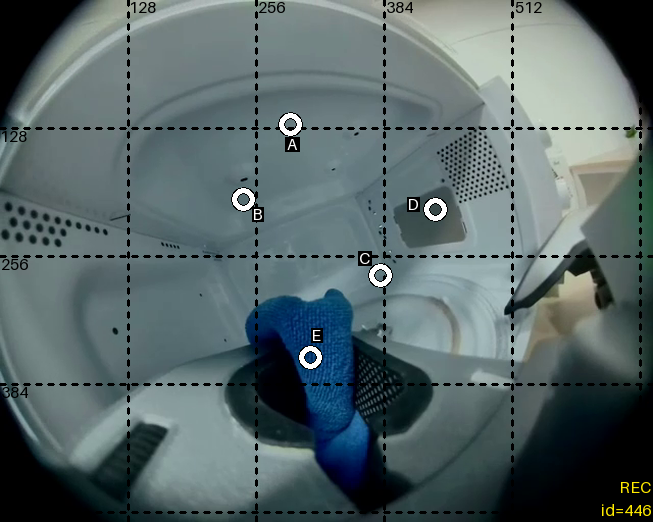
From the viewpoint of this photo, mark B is 15.1 cm away.
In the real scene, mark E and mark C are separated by 29.3 cm, point to point.
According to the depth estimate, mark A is 9.3 cm from the camera.
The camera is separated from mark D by 17.2 cm.
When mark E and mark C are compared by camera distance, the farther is mark C.
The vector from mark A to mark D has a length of 19.0 cm.
